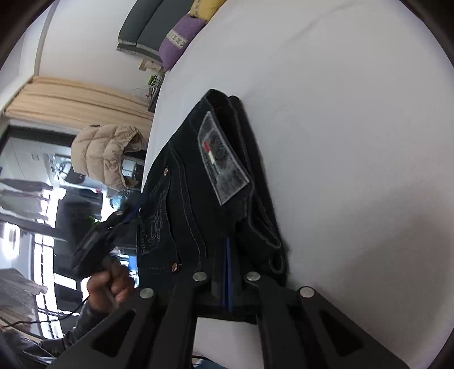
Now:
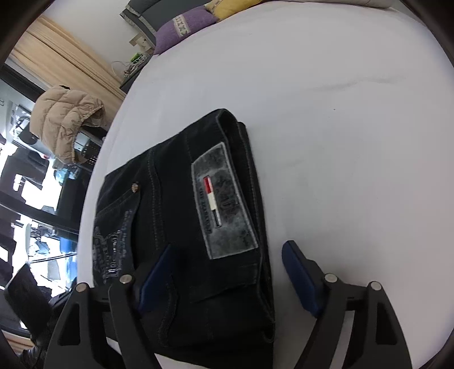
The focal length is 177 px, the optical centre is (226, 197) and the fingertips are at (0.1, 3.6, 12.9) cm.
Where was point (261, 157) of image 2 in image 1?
[253, 116]
